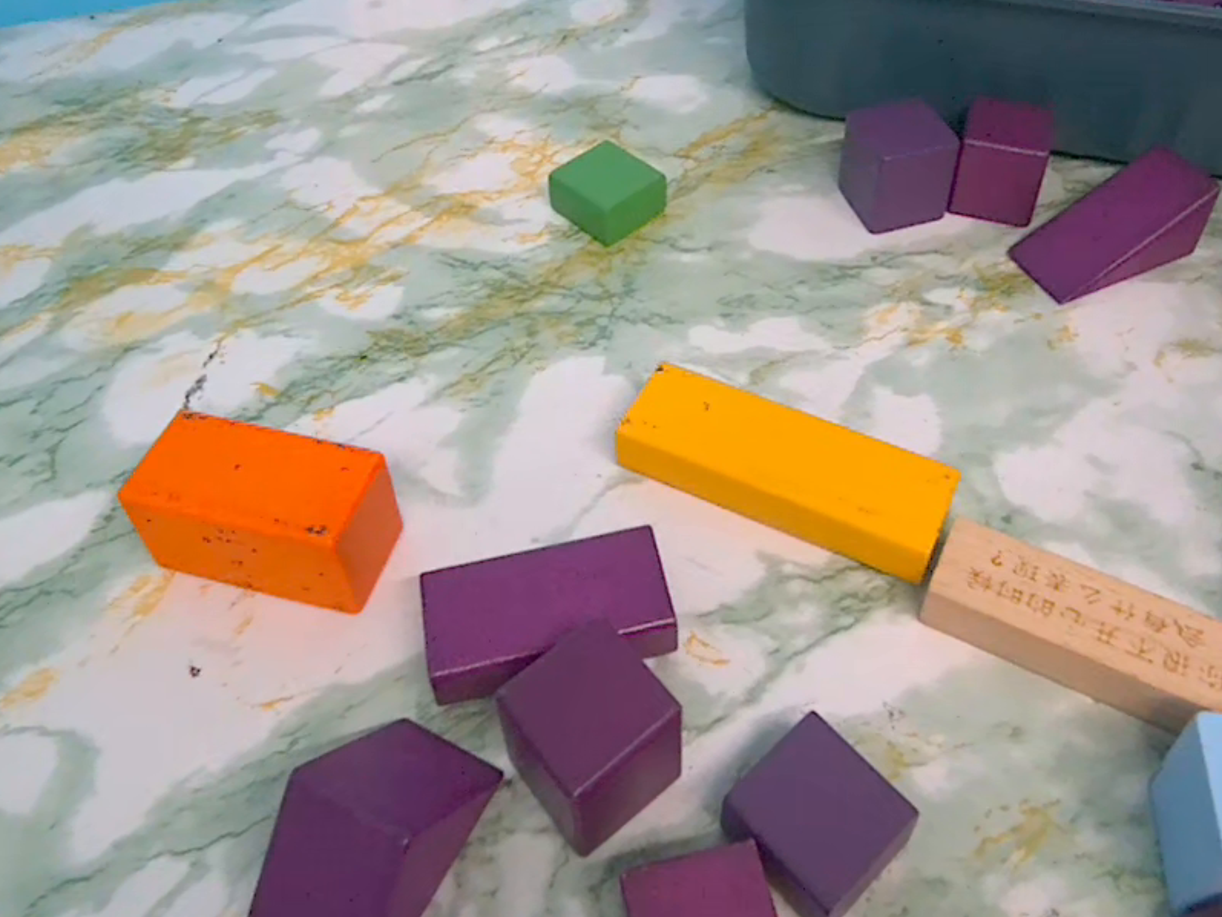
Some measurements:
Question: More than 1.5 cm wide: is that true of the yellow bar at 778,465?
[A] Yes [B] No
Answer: [A] Yes

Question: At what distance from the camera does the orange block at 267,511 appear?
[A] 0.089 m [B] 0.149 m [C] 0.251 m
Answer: [C] 0.251 m

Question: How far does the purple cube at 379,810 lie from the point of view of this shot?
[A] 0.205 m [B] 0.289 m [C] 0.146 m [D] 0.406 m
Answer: [A] 0.205 m

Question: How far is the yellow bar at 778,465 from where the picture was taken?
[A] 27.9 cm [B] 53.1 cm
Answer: [A] 27.9 cm

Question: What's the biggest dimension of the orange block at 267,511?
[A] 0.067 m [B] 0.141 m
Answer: [A] 0.067 m

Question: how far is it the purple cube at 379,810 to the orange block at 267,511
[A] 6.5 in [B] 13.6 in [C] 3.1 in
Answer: [C] 3.1 in

